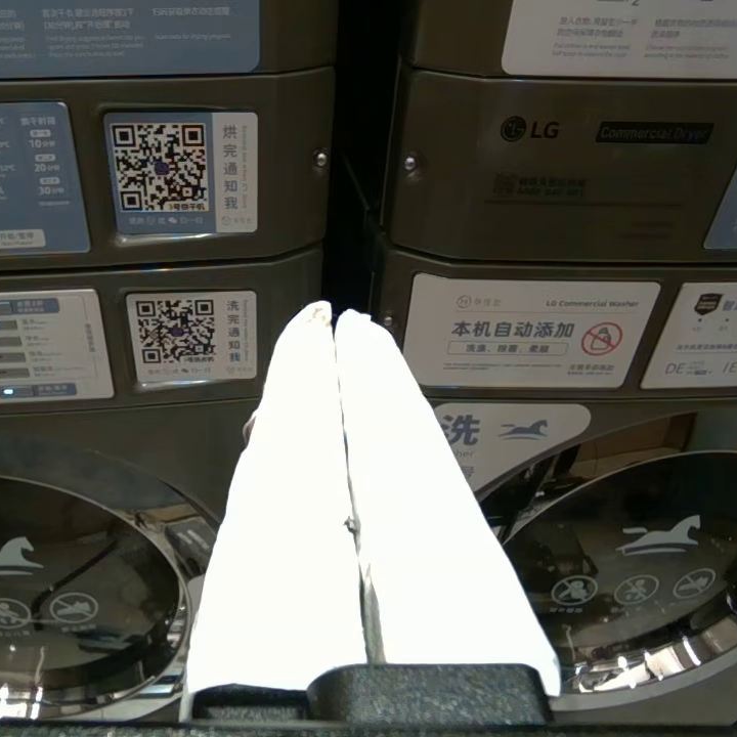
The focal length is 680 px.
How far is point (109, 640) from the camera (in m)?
0.815
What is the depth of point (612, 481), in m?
0.690
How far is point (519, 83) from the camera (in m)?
0.436
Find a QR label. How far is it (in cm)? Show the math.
Pixel: (191, 329)
Edges: (132, 340), (255, 337)
Size in the image = sqrt((255 - 132)^2 + (340 - 337)^2) = 123 px
Physical size: about 10.0 cm
Depth = focal length * physical size / size in the image = 680 * 10.0 / 123 = 55.3 cm
